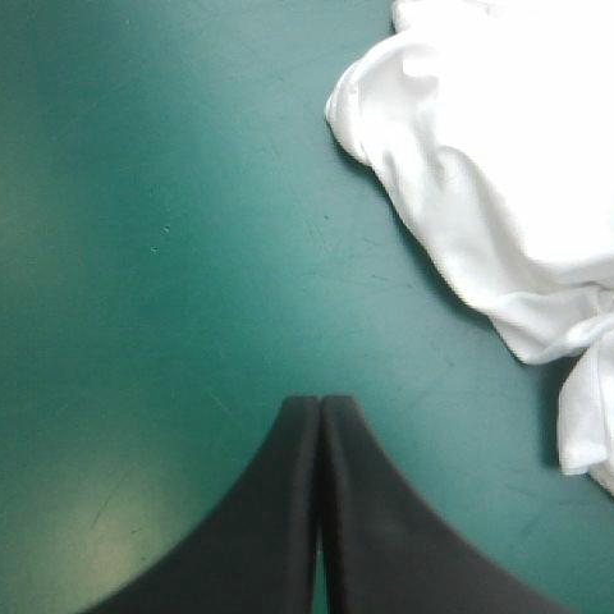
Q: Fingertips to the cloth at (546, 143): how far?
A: 0.248 m.
